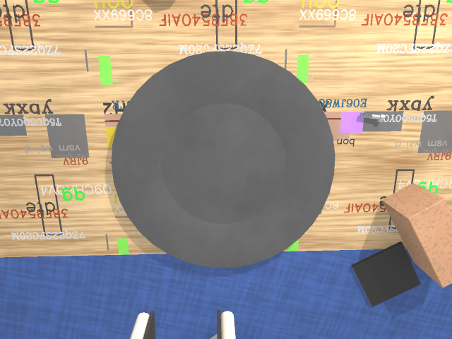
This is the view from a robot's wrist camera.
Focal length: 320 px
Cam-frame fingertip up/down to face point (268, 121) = Up
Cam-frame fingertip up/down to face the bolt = Up
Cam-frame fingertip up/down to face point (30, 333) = Down
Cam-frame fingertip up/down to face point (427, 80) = Up
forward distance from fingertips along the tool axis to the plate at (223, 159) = 23 cm
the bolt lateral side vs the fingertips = Right
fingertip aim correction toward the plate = 2 cm to the right; 1 cm up
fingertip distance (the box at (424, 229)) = 29 cm
